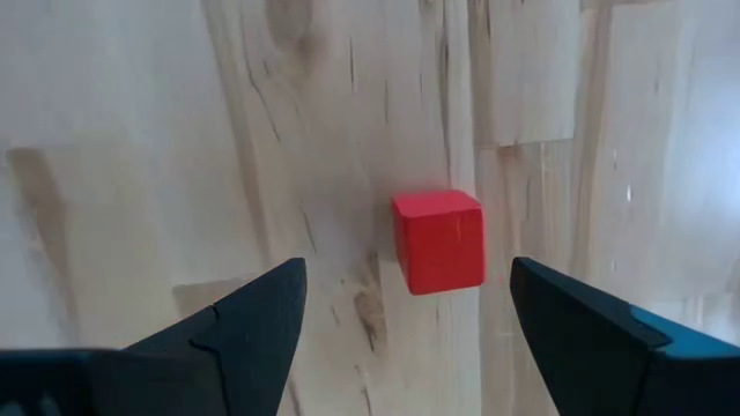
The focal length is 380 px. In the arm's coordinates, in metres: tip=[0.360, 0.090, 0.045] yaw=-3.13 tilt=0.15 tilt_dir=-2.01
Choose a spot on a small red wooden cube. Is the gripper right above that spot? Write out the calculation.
Small red wooden cube: at (437, 217)
Where the gripper would land: (402, 245)
Offset right in the image ≈ 0.012 m
Offset up in the image ≈ 0.010 m
Image right, in the arm's axes = (cos(yaw), sin(yaw)) = (cos(-3.13), sin(-3.13)) = (-1.000, -0.012)
Image up, in the arm's axes = (-sin(yaw), cos(yaw)) = (0.012, -1.000)
Move = offset right * image right + offset up * image up = 0.012 * (-1.000, -0.012) + 0.010 * (0.012, -1.000) = (-0.012, -0.010) m
Target = tip + move = (0.360, 0.090) + (-0.012, -0.010) = (0.348, 0.080) m
Length of the move = sqrt((-0.012)^2 + (-0.010)^2) = 0.016 m
Lined up (within 0.02 m)? 0.016 < 0.02, so yes
